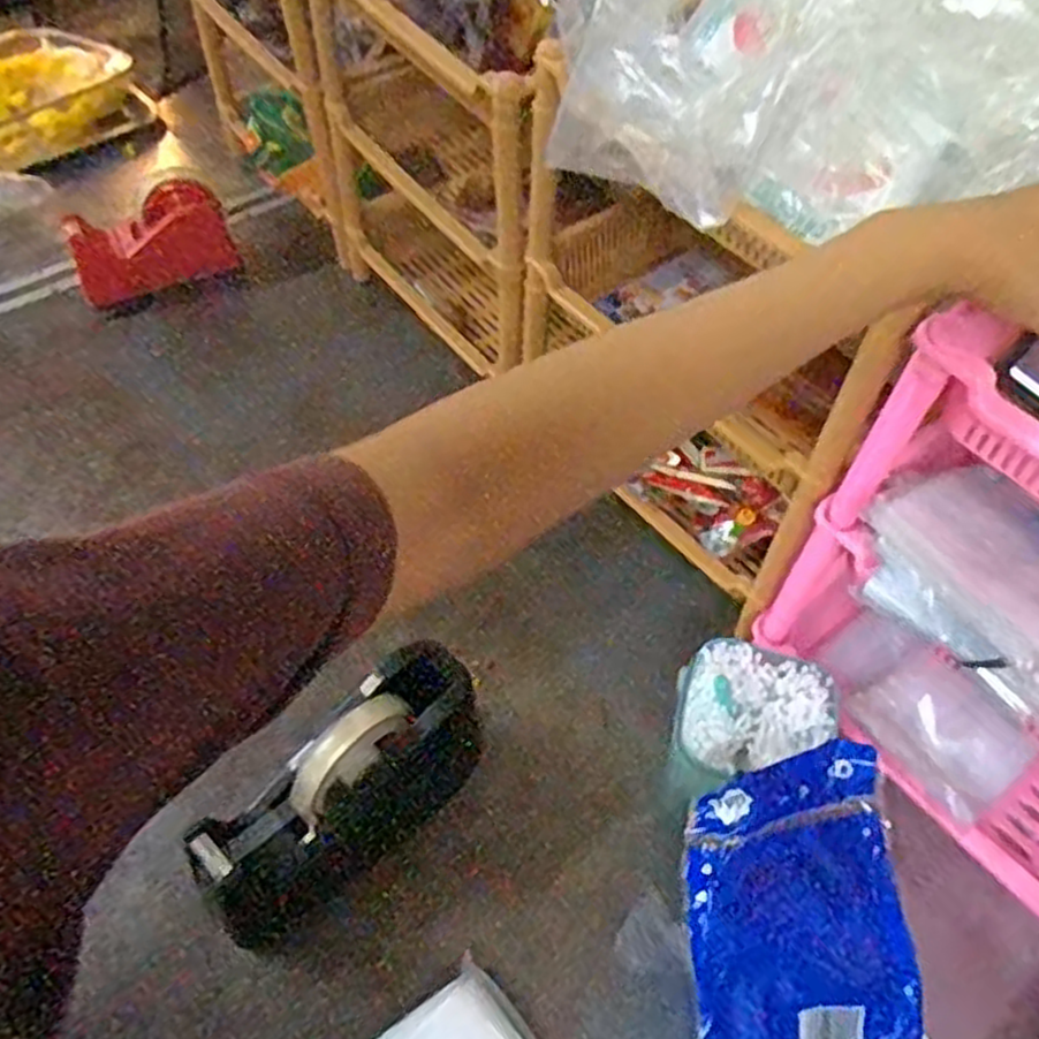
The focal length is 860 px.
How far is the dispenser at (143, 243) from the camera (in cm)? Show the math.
Opposite edges: (74, 265), (226, 217)
Physical span ≈ 17.0 cm
Span in the image = √((226 - 74)² + (265 - 217)²) = 159 px
Distance = focal length × physical span / span in the image = 860 × 17.0 / 159 = 91.9 cm
